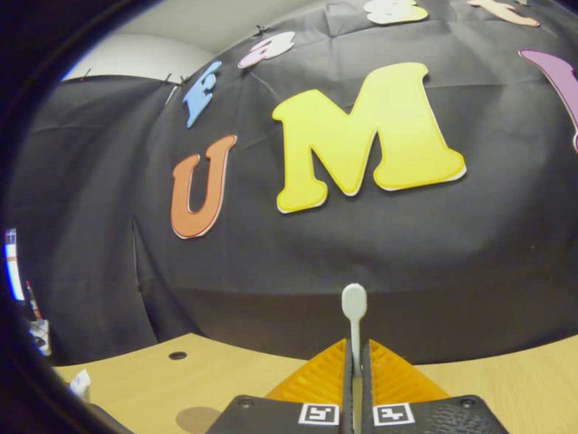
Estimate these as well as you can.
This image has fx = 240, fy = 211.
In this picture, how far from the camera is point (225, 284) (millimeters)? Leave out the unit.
534
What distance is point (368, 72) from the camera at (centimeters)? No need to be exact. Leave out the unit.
40
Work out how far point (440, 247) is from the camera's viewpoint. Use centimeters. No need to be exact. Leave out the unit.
29
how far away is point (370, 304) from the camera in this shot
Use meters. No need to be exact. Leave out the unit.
0.34
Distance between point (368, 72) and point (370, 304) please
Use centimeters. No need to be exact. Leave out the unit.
52
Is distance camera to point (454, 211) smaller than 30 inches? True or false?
true
